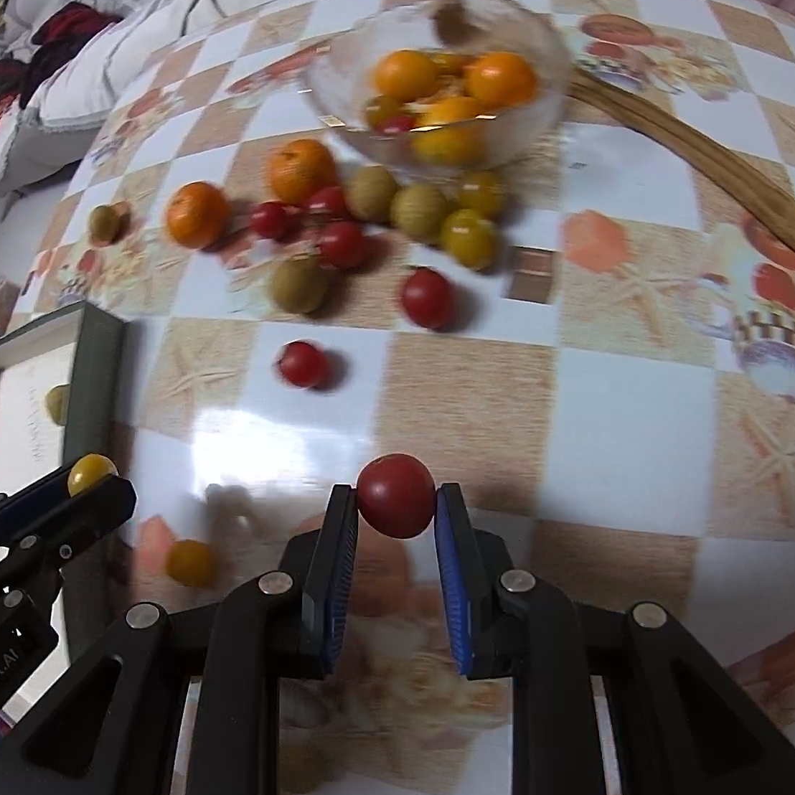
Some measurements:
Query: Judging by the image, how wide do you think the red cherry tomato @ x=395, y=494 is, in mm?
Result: roughly 21mm
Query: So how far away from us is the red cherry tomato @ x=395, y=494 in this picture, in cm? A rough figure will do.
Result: roughly 11cm
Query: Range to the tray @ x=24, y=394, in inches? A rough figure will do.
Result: roughly 10in
